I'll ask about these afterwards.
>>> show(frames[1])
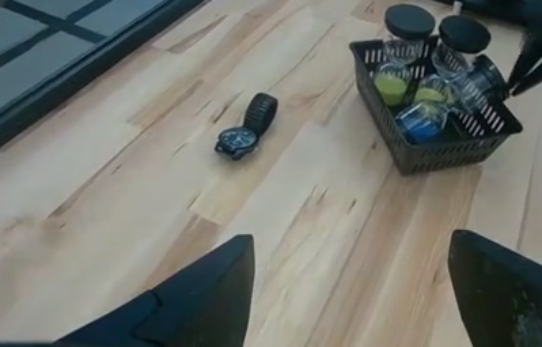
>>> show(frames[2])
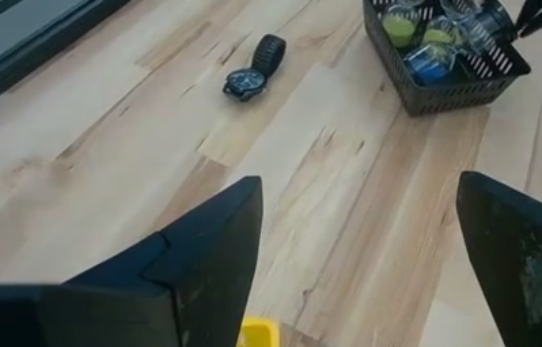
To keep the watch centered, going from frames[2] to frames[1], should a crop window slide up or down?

down

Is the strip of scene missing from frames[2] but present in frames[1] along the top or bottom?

top

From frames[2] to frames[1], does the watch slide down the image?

yes

